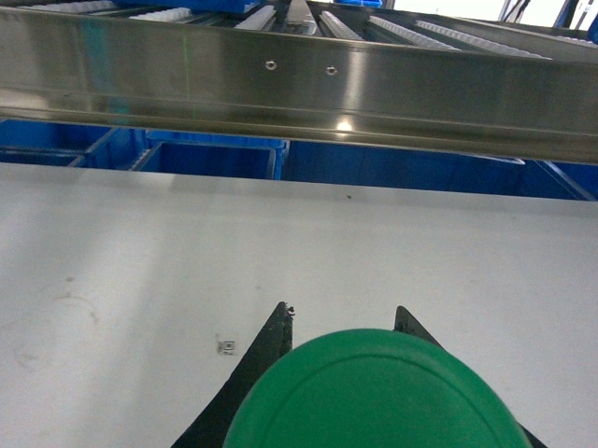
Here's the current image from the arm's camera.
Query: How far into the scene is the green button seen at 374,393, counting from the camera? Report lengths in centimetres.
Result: Around 6.5 centimeters.
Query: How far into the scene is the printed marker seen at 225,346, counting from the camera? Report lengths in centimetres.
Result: Around 30.0 centimeters.
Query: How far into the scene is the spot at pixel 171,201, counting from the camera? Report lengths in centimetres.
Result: Around 42.7 centimeters.
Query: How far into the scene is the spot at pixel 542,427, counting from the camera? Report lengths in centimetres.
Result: Around 27.6 centimeters.
